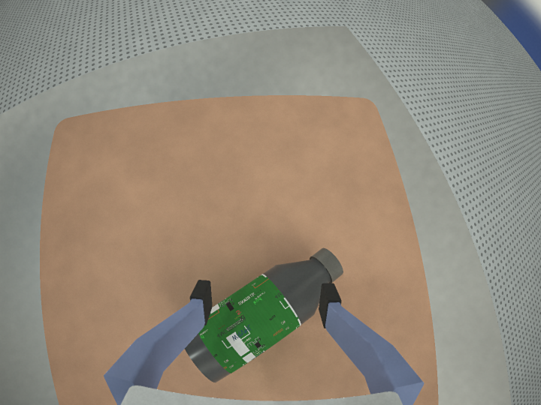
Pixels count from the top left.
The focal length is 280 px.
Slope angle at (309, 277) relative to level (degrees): 29 deg
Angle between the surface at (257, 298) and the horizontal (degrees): 34 deg
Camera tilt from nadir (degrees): 20 deg
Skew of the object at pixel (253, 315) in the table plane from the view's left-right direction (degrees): 35 deg
